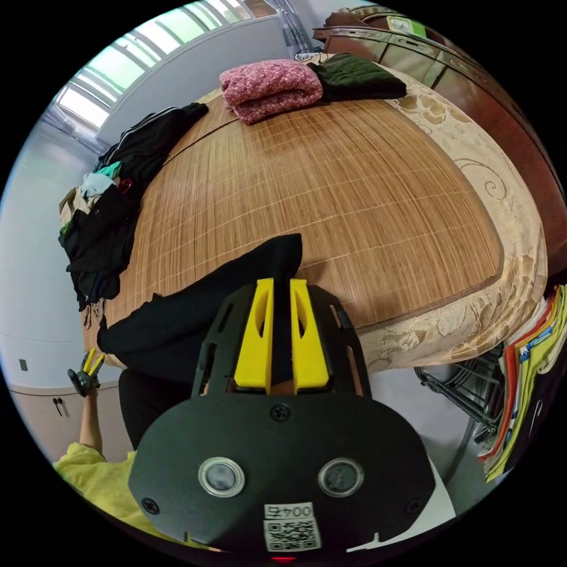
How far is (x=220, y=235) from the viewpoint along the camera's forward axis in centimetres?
36.7

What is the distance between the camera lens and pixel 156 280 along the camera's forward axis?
422 millimetres

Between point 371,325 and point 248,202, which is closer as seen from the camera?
point 371,325

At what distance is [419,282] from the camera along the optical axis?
233mm

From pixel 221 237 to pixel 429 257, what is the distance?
1.470 feet

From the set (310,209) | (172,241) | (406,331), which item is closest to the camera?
(406,331)

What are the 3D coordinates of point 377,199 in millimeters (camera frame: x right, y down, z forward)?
(191, -179, 276)

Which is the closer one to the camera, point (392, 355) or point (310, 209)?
point (392, 355)

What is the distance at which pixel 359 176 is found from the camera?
294mm

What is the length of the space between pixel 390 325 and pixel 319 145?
0.459 meters

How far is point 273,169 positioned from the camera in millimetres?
360

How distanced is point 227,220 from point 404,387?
1241mm

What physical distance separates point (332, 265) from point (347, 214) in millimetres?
111

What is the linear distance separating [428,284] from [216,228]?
1.561 feet

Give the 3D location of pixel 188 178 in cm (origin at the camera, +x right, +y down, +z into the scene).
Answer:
(-35.2, -39.9, 46.2)

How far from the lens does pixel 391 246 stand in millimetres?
258

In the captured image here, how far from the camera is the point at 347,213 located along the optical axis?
0.948 ft

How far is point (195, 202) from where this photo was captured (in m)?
0.422

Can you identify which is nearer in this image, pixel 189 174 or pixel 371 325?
pixel 371 325

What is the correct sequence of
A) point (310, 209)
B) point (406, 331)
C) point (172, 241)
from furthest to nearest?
point (172, 241) → point (310, 209) → point (406, 331)

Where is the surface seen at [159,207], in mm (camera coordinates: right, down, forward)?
(-496, -313, 491)

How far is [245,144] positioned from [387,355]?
684 mm

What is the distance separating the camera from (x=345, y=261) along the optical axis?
0.906 feet
